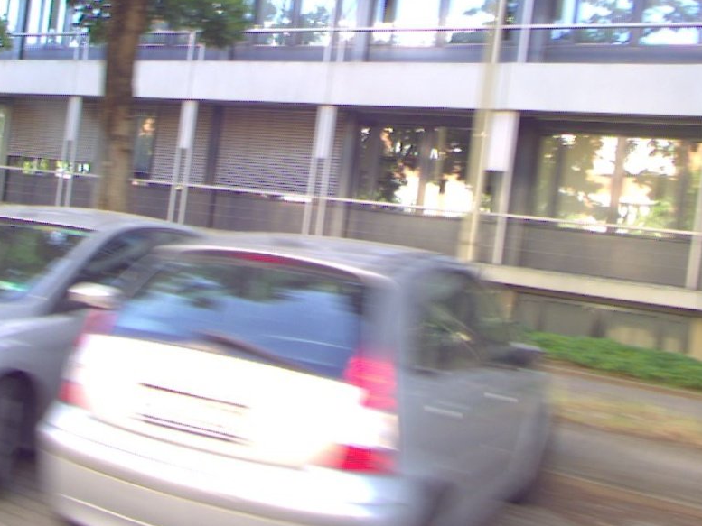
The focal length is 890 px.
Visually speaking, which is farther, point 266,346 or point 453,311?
point 453,311

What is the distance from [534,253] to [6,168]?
15.5 m

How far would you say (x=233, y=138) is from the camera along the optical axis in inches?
856

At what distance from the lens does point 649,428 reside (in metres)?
8.19

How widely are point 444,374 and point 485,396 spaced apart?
463 mm

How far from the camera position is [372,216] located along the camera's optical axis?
65.7 ft

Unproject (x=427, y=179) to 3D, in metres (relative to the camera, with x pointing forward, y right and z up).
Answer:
(19.39, 1.63, 1.73)

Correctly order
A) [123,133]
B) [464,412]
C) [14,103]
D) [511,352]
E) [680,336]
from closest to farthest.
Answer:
[464,412] → [511,352] → [123,133] → [680,336] → [14,103]

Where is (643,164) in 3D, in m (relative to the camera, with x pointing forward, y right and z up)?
(17.78, 5.64, 1.83)

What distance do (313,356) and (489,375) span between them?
4.31ft

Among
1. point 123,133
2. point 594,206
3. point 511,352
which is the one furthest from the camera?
point 594,206

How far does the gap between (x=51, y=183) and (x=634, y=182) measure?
1549cm

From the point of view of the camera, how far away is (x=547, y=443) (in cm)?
590

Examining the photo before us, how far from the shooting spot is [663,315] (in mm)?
17163

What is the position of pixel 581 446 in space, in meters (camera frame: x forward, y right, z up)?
(7.28, 1.82, -1.40)

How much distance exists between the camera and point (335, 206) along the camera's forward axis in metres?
20.4

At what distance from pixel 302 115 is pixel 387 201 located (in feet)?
9.43

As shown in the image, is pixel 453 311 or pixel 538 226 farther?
pixel 538 226

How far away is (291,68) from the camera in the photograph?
1961 cm

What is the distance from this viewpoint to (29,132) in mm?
24975

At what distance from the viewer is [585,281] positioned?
16.6 meters

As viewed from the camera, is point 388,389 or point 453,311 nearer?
point 388,389

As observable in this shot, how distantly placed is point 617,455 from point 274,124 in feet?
50.4
